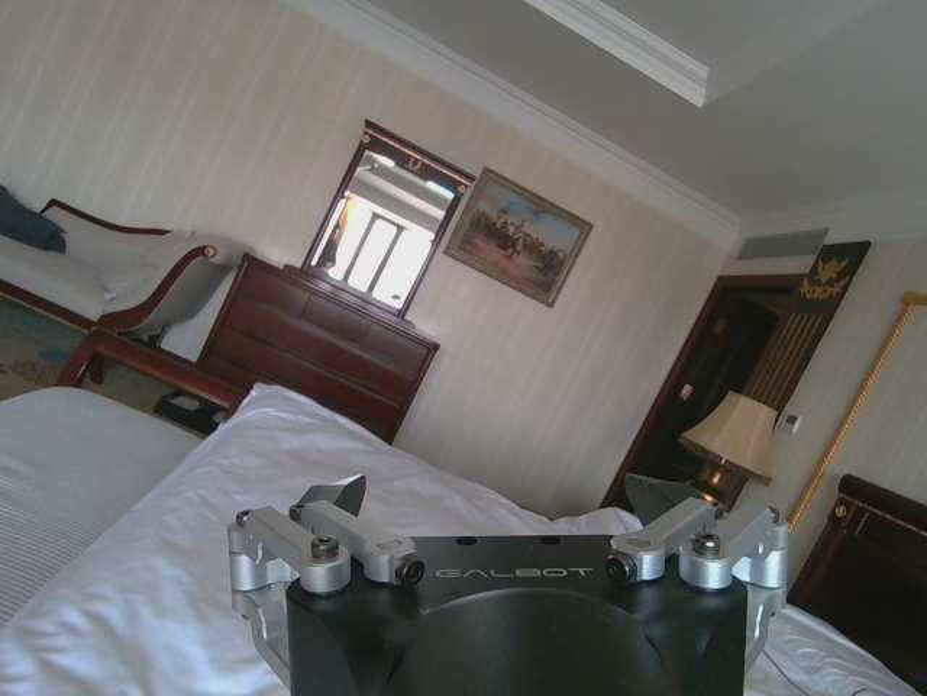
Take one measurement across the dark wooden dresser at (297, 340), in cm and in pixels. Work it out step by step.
Real size ≈ 108.6 cm
Opposite edges: (223, 307), (415, 393)
Apparent size = √((415 − 223)² + (393 − 307)²) = 210 px
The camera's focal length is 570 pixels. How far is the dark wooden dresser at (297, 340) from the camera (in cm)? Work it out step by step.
Depth = focal length × real size ÷ apparent size = 570 × 108.6 ÷ 210 = 294.8 cm
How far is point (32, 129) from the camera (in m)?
3.076
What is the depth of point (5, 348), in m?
2.486
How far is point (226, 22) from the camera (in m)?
3.140
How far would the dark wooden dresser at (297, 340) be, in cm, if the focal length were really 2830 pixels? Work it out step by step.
Depth = focal length × real size ÷ apparent size = 2830 × 108.6 ÷ 210 = 1463.5 cm
